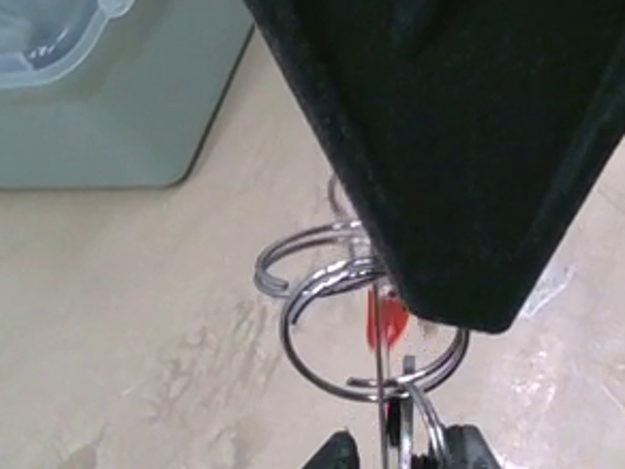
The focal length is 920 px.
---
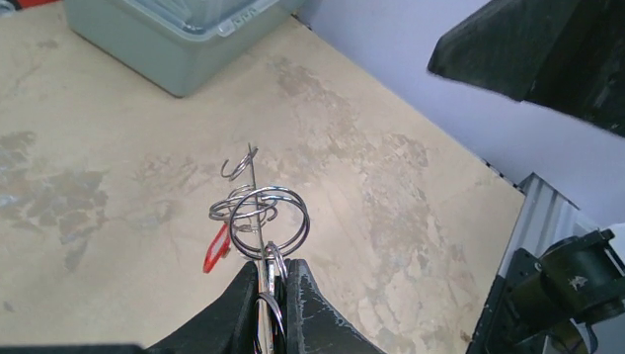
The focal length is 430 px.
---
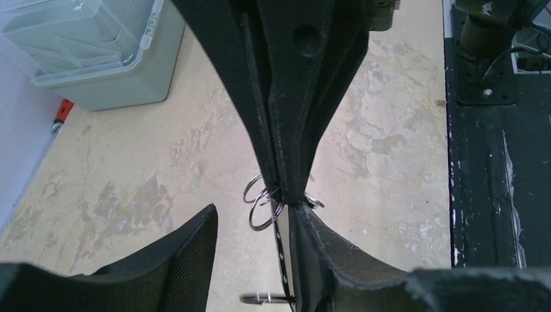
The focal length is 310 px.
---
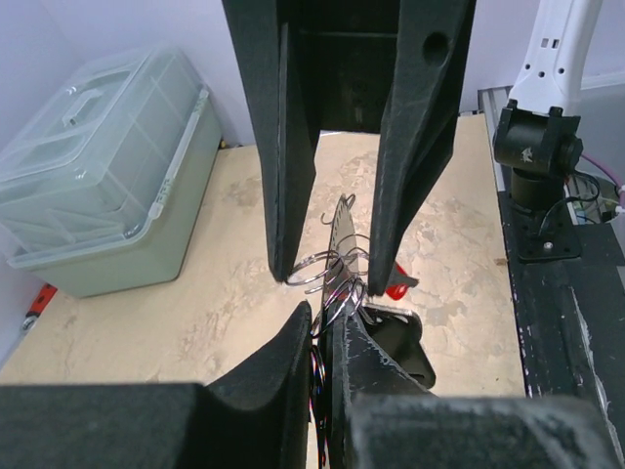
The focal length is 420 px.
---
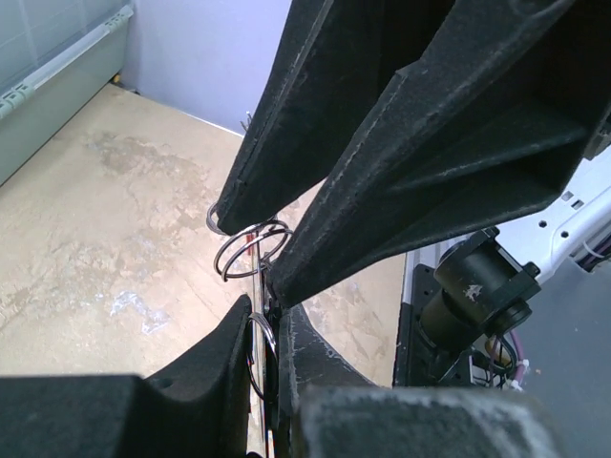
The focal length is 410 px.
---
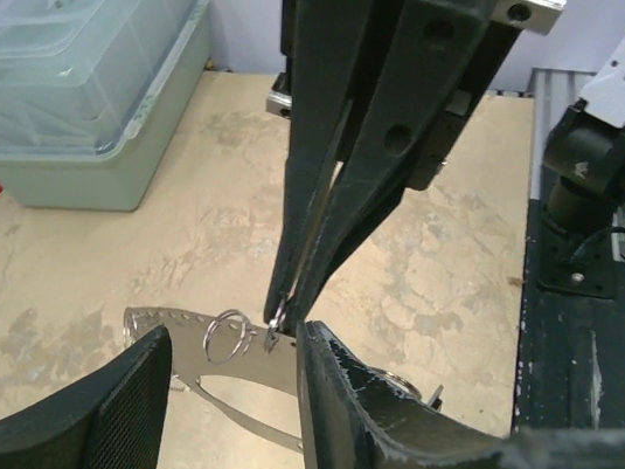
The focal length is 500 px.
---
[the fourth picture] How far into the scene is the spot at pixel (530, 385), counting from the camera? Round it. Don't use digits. Thirty-nine centimetres
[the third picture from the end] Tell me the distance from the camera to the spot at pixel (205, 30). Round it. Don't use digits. Seventy-seven centimetres
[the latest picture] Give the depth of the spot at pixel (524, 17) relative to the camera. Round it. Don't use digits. Fifteen centimetres
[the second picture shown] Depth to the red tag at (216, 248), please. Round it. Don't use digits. Forty-five centimetres
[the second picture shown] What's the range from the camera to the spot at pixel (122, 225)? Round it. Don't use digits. Forty-two centimetres
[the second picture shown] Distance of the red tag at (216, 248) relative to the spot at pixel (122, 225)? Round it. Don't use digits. Ten centimetres
